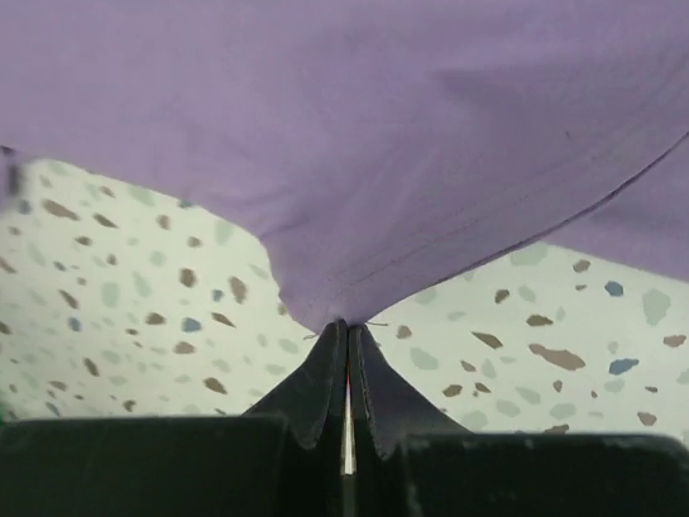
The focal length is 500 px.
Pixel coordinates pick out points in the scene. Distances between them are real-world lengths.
Q: Distance from pixel (654, 57) to pixel (223, 101)? Reply in plain English.
A: The real-world distance between pixel (223, 101) and pixel (654, 57) is approximately 19.3 cm.
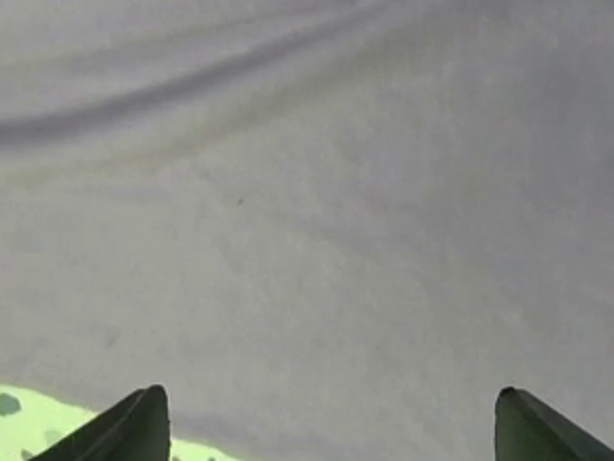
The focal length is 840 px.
Q: Distance from pixel (304, 122) to pixel (559, 326)? Reply in plain English.
A: The real-world distance between pixel (559, 326) and pixel (304, 122) is approximately 9.5 cm.
